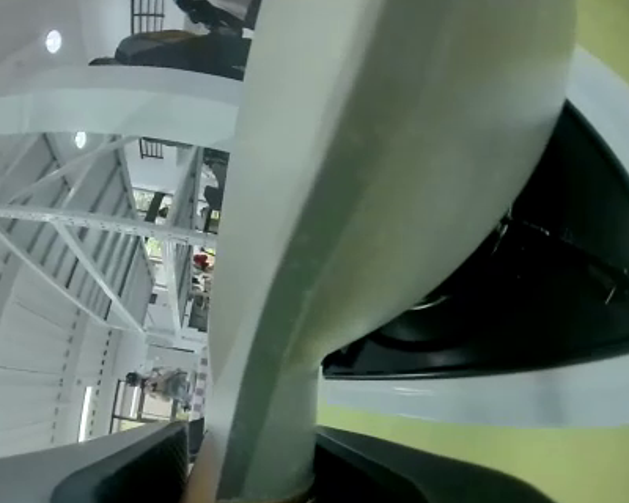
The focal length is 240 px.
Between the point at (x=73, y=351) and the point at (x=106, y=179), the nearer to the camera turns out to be the point at (x=106, y=179).
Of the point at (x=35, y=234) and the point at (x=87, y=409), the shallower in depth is the point at (x=35, y=234).
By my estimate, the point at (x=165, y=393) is 1817 millimetres from the camera.
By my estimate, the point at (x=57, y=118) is 598 millimetres from the camera.
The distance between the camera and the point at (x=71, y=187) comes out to 1031 millimetres.
